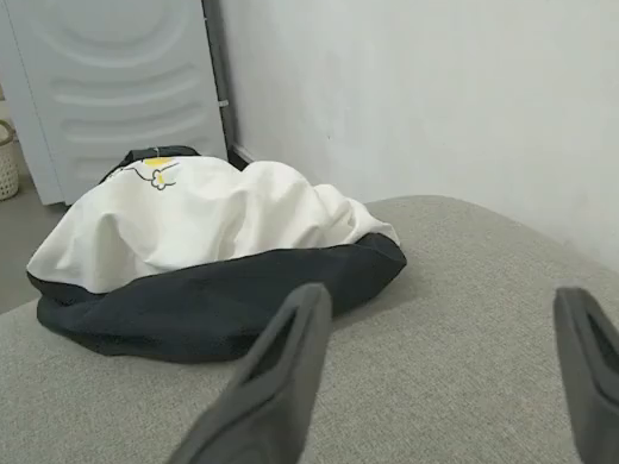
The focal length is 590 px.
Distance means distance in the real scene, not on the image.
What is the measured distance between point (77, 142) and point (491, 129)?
124.6 cm

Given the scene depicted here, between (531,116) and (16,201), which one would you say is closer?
(531,116)

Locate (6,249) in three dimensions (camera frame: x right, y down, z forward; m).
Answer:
(-0.727, 0.043, 1.626)

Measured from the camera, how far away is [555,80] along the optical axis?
2.041 feet

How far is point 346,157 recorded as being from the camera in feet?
3.953

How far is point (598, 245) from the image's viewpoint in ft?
2.056

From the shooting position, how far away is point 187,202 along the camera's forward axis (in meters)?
0.469

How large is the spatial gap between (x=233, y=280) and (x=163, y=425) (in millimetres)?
95

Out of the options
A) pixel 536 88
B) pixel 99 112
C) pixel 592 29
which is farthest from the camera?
pixel 99 112

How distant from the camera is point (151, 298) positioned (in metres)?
0.403

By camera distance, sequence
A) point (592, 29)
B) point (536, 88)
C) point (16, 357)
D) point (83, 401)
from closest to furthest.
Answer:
1. point (83, 401)
2. point (16, 357)
3. point (592, 29)
4. point (536, 88)

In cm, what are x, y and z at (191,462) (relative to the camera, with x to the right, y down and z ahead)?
(-1.4, 2.9, 7.8)

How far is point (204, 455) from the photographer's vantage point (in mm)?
79

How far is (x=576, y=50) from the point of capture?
581mm

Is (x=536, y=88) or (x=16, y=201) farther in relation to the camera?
(x=16, y=201)

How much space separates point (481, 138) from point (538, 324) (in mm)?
438

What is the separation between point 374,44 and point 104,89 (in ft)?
2.968

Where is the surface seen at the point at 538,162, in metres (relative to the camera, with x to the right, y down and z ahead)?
(0.276, -0.085, 0.682)

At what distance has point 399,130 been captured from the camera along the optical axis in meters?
0.979

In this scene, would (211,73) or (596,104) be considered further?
(211,73)

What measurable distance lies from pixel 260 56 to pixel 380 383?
129.0cm

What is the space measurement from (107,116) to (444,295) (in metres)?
1.428

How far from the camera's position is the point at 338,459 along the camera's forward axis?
0.300 meters
